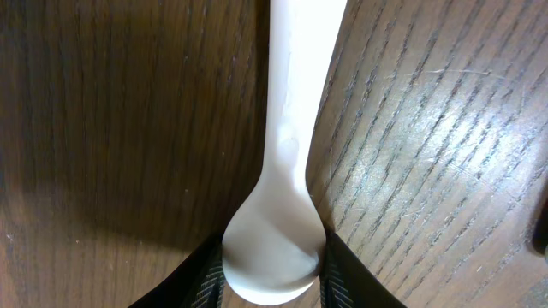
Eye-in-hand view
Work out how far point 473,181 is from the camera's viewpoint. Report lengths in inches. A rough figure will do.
3 inches.

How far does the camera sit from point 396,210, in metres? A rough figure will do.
0.09 metres.

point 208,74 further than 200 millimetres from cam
No.

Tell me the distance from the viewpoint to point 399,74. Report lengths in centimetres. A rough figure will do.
7 centimetres.

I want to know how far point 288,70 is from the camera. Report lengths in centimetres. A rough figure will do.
7 centimetres.

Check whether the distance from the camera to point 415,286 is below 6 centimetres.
No.

